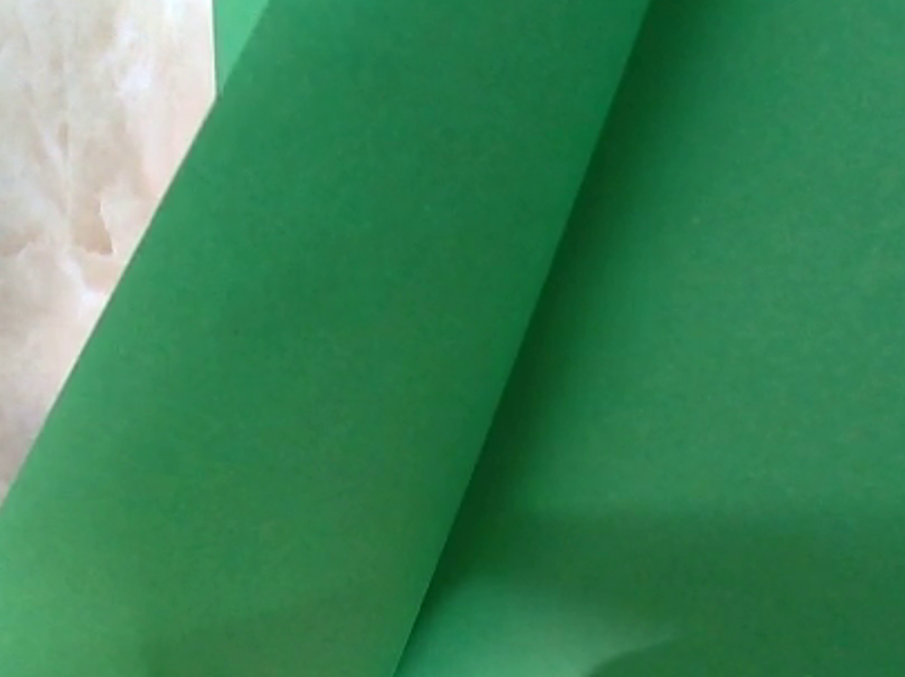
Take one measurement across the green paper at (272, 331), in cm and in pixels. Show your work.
Actual span ≈ 3.7 cm
Edge pixels: (125, 273), (490, 419)
Span in the image = √((490 − 125)² + (419 − 273)²) = 393 px
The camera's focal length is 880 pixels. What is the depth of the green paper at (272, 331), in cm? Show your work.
Depth = focal length × actual span ÷ span in the image = 880 × 3.7 ÷ 393 = 8.3 cm
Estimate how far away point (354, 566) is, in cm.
8.7
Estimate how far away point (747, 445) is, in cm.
7.3
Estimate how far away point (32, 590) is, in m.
0.081
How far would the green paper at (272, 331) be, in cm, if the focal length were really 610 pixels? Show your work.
Depth = focal length × actual span ÷ span in the image = 610 × 3.7 ÷ 393 = 5.7 cm
